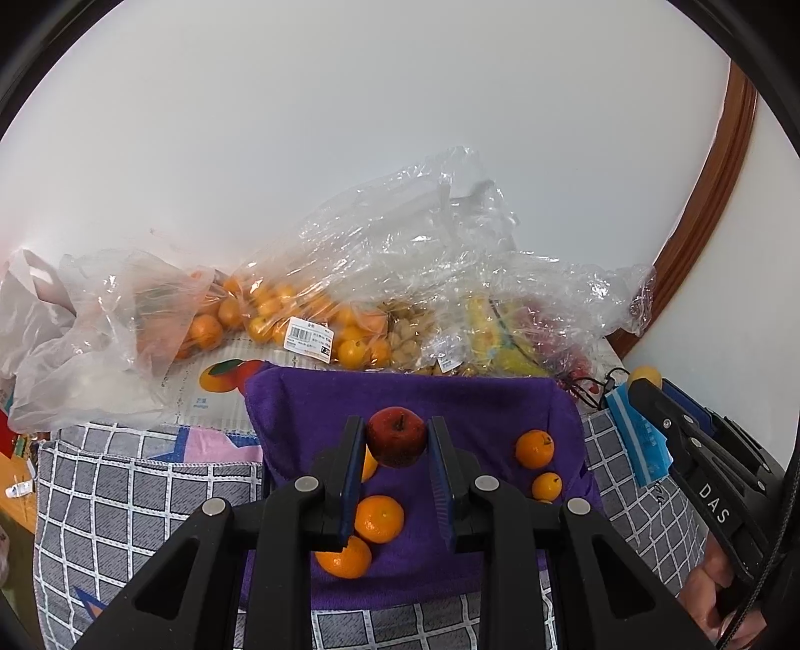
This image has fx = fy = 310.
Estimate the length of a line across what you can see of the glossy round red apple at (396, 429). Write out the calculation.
True size ≈ 2.4 cm
Opposite edges: (396, 406), (396, 467)
Apparent size = 467 − 406 = 61 px
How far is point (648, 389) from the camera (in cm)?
13.1
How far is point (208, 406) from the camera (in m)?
0.262
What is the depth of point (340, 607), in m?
0.155
